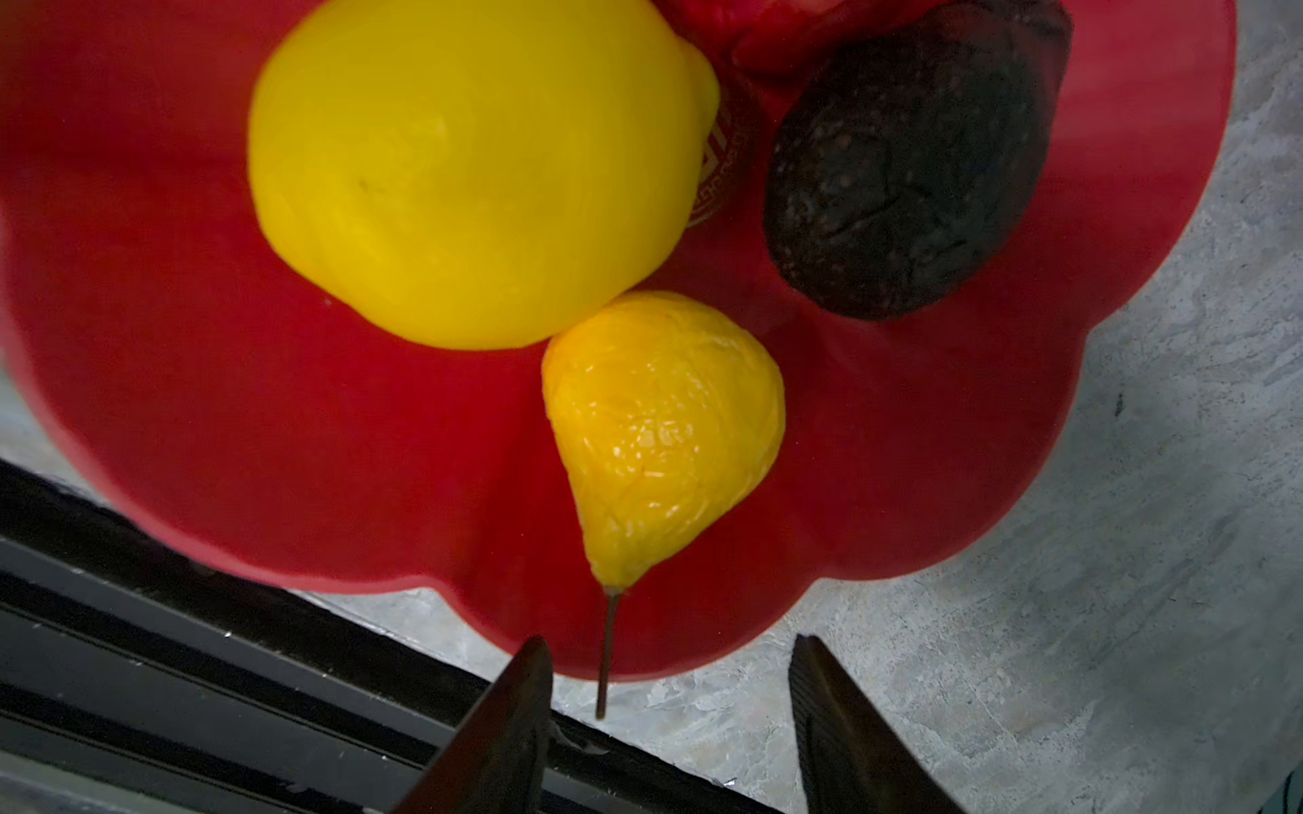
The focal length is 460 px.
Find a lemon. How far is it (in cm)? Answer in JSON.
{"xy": [477, 142], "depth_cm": 6.9}
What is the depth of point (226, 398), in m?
0.085
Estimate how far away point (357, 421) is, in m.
0.098
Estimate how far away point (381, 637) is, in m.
0.153
